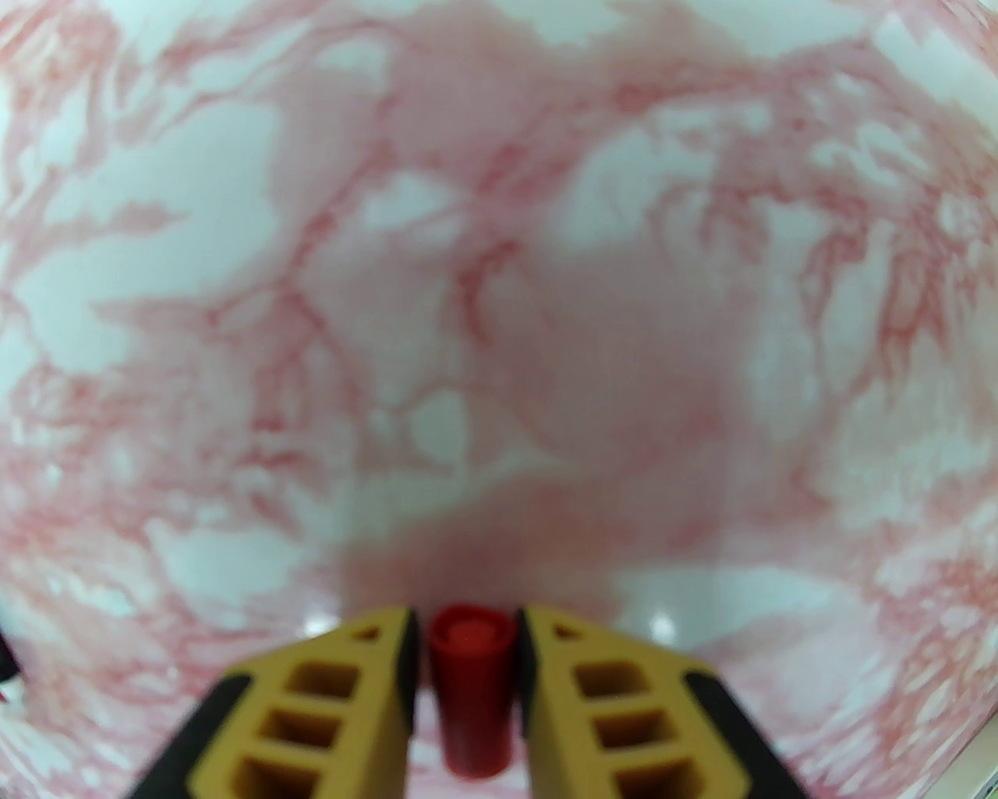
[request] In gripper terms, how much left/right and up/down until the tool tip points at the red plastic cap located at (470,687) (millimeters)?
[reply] 2 to the left, then 4 down
